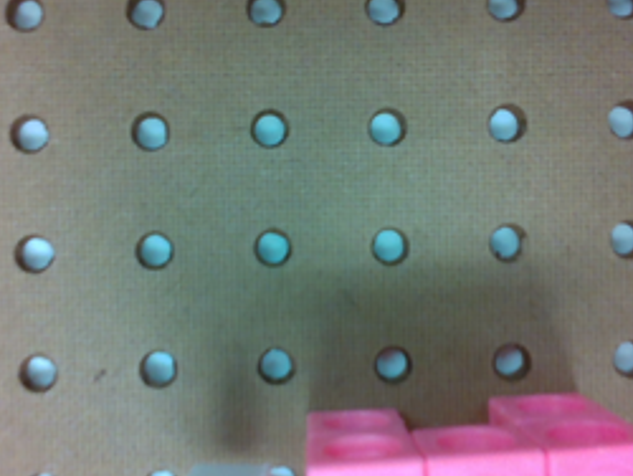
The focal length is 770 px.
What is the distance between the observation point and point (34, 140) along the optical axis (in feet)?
0.55

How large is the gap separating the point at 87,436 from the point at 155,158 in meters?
0.06

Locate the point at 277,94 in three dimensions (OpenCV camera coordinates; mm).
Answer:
(-8, -30, 166)

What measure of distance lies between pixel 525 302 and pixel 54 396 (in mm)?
102

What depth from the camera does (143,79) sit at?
16.5cm

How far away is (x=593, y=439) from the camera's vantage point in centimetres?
13.4

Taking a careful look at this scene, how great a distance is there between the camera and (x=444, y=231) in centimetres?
16.6

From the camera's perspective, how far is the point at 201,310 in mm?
165

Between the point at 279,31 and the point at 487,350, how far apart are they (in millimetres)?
81

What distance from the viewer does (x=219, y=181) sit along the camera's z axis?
16.5cm

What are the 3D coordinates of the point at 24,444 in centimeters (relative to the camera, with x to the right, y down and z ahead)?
(-6.2, 4.4, 16.5)

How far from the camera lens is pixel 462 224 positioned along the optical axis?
0.546 ft

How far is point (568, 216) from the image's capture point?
16.7cm

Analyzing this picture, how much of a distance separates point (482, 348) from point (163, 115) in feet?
0.28

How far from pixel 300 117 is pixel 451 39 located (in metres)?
0.04

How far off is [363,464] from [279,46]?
0.289ft

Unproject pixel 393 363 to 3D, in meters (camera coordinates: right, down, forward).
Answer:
(0.017, 0.027, 0.169)

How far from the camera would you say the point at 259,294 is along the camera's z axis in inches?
6.52
